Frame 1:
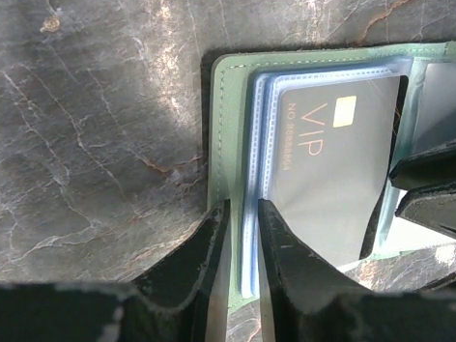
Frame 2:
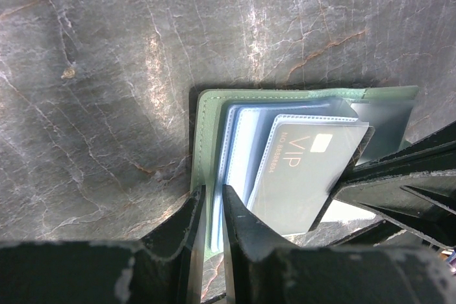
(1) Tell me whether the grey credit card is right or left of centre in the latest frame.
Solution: Right
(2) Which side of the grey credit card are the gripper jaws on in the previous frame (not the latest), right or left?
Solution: Left
